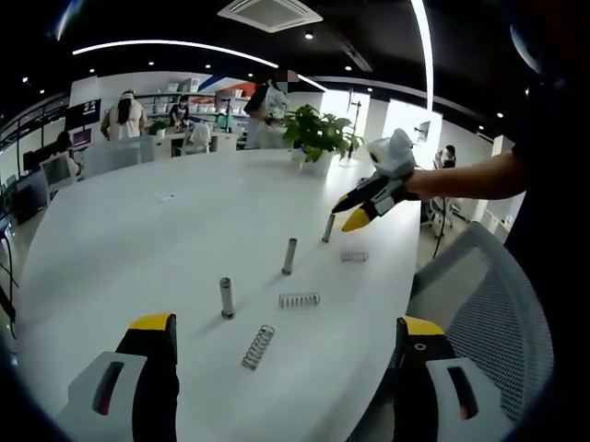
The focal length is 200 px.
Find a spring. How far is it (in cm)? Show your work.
Location: (288, 299)
Opposite edges: (278, 301), (319, 298)
Size in the image = sqrt((319 - 278)^2 + (301 - 298)^2) = 41 px
Real size ≈ 5.5 cm
Distance = focal length * real size / size in the image = 200 * 5.5 / 41 = 26.8 cm
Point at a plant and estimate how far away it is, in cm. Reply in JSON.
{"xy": [314, 133], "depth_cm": 79.5}
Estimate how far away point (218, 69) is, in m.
3.494
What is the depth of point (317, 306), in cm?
24.2
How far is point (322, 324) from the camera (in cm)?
21.6
